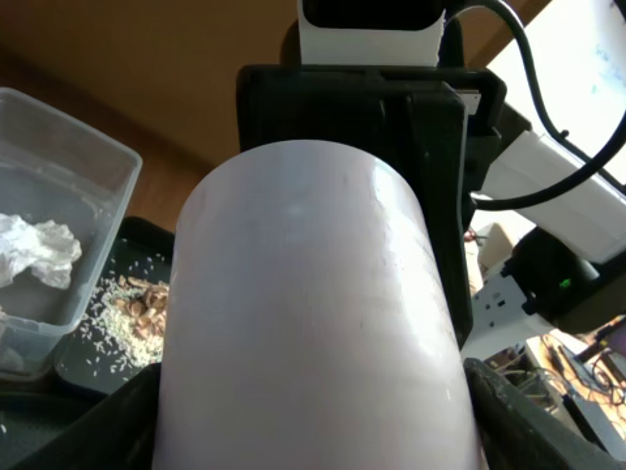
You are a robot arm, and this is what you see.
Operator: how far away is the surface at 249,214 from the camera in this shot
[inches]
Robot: It's roughly 3.5 inches from the lens.
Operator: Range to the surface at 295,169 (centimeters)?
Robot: Looks like 9.6 centimeters.
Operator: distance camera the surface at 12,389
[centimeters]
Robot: Around 39.1 centimeters.
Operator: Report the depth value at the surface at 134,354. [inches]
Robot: Depth: 19.7 inches.
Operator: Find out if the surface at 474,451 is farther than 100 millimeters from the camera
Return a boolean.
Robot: false
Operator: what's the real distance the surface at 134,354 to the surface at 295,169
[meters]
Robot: That's roughly 0.481 meters.
